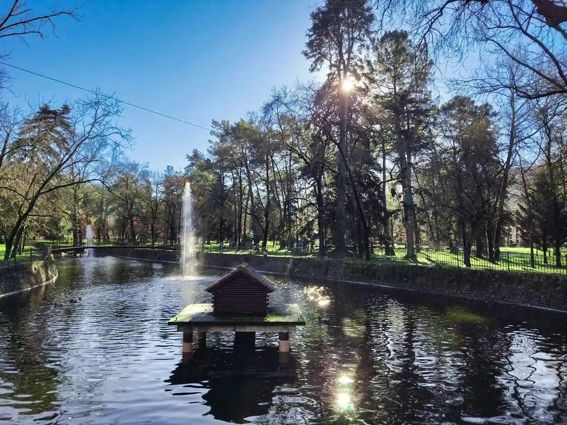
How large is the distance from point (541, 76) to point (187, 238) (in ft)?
193

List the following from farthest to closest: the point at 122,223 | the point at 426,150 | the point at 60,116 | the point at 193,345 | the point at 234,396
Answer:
the point at 122,223, the point at 426,150, the point at 60,116, the point at 193,345, the point at 234,396

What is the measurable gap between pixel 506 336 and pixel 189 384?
10.7 m

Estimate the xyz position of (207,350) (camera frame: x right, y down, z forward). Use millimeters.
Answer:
(-2329, 4198, 12375)

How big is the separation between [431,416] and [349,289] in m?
18.8

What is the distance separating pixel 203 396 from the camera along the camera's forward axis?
28.7 ft

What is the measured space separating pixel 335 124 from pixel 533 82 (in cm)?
1957

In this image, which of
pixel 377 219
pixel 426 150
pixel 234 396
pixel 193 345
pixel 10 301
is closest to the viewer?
pixel 234 396

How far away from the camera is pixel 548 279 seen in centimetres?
1912

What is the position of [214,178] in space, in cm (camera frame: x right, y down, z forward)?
(-953, -463, 5569)

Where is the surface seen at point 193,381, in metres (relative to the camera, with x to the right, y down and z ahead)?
(-2.15, 4.03, 9.66)

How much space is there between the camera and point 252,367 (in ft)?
35.3

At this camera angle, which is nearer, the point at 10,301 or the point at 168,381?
the point at 168,381

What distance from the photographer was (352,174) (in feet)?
110

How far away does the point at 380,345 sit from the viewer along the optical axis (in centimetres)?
1282

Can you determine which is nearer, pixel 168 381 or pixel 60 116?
pixel 168 381

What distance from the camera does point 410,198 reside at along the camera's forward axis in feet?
95.0

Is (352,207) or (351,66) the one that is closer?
(351,66)

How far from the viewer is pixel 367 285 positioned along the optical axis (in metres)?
28.2

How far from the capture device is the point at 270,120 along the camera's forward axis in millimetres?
37750

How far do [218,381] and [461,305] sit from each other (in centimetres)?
1470

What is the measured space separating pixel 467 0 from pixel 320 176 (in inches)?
1175

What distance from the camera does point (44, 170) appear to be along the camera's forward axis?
2712 cm
